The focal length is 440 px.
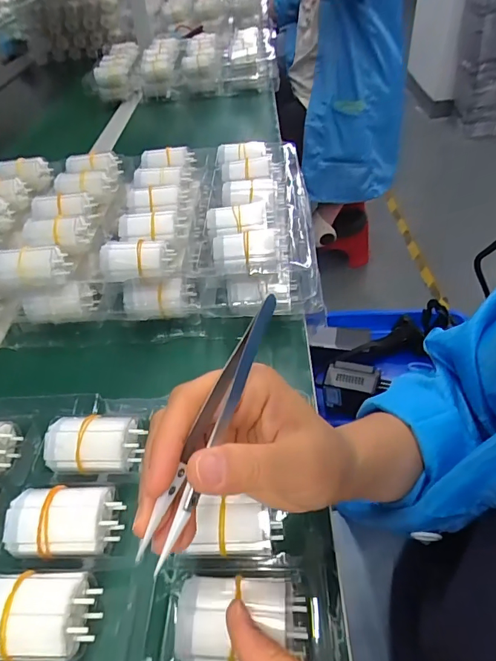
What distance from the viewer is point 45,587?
0.234 meters

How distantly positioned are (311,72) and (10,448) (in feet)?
4.790

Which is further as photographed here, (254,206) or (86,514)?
(254,206)

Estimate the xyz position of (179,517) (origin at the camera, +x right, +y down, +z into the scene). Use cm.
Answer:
(-2.7, 7.5, 17.4)

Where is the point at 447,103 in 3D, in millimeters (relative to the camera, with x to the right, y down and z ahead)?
(1021, -1166, 2233)

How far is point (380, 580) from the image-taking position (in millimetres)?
360

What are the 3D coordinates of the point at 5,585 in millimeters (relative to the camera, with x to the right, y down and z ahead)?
(-130, 137, 234)

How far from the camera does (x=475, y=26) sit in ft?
6.807

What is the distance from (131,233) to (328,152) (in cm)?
108.5

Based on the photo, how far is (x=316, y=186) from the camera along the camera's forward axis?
1359 mm

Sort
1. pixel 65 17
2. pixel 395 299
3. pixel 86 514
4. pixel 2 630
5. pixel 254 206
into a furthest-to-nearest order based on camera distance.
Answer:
pixel 395 299
pixel 65 17
pixel 254 206
pixel 86 514
pixel 2 630

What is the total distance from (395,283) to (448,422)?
1.511 m

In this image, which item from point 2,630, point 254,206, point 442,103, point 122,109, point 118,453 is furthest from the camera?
point 442,103

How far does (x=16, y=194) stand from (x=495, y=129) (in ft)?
8.782

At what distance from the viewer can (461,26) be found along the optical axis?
2.004m

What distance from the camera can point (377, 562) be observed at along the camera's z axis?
0.366 m

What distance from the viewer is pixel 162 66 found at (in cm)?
87.7

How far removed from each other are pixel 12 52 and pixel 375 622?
2.371 metres

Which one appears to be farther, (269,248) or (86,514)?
(269,248)

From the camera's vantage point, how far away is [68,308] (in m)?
0.403

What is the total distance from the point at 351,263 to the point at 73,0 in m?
1.127

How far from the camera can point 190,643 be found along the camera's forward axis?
0.211 meters

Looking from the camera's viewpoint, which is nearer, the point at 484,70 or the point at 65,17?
the point at 65,17
